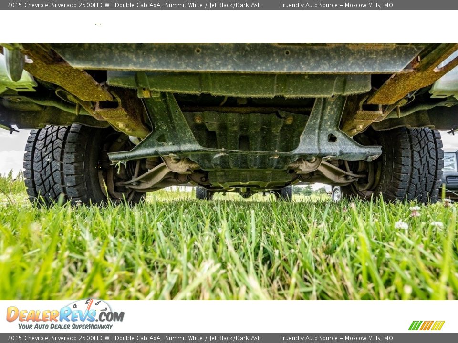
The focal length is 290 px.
Question: does the camera sit more than 0.7 metres from the front skid plate at (189, 146)
(yes/no)
Answer: Yes.

Question: Estimate the camera's range to the point at (36, 116). [m] A rough figure will do.
Answer: Roughly 1.3 metres.

Question: How far does the point at (169, 130) lie from the point of view of this shot? [m] A rough figure will do.
Answer: Roughly 1.2 metres.

Question: From the camera, how far is the point at (348, 149)? [m] A rough figure will do.
Answer: Roughly 1.2 metres.

Question: At what distance from the camera does the point at (46, 99) appear? [m] A rough figure will do.
Answer: Roughly 1.2 metres.

